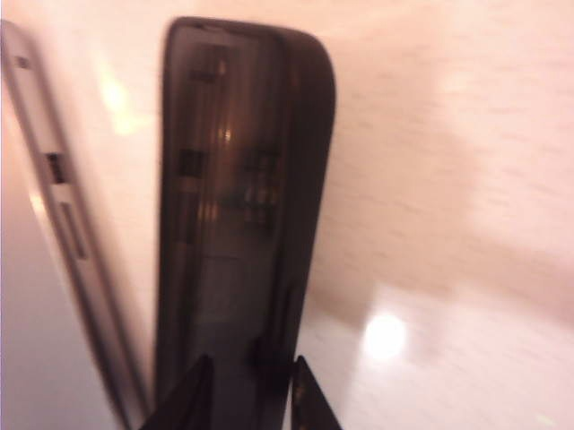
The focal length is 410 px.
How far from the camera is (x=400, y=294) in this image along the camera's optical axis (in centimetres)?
11.7

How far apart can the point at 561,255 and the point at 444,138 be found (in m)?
0.037

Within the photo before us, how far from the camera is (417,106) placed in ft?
0.327

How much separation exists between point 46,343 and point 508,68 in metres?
0.223

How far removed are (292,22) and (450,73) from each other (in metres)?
0.044

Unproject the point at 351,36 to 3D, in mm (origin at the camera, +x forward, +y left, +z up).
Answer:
(103, -15, 45)

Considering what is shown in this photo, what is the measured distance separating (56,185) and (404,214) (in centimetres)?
14.2

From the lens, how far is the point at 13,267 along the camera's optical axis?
0.198 metres

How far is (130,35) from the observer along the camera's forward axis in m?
0.144

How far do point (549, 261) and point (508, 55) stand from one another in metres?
0.047

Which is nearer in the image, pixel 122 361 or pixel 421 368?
pixel 421 368

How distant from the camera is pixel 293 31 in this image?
100 millimetres

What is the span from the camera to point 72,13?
6.21 inches

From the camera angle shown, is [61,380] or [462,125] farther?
[61,380]

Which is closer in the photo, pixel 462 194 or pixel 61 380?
pixel 462 194

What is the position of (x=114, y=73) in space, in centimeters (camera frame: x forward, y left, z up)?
(15.4, 6.7, 5.3)

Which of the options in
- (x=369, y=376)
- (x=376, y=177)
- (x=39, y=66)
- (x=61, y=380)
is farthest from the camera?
(x=61, y=380)

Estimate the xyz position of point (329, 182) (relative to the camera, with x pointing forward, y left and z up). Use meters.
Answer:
(0.118, -0.011, 0.009)

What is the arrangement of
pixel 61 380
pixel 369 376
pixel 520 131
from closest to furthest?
pixel 520 131 → pixel 369 376 → pixel 61 380

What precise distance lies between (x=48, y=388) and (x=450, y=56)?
242 millimetres

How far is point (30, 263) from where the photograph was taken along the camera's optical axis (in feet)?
0.614

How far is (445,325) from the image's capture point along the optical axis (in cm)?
11.2

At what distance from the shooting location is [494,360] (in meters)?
0.108
